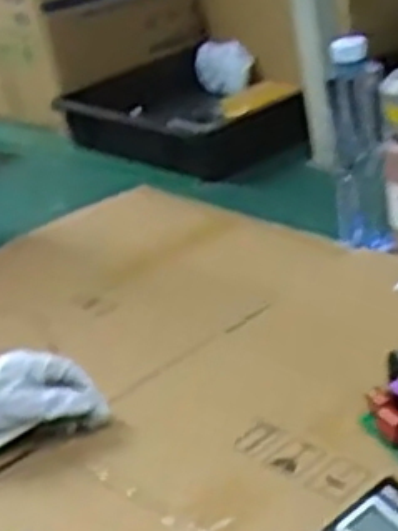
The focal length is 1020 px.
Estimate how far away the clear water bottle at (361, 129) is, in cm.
108.7
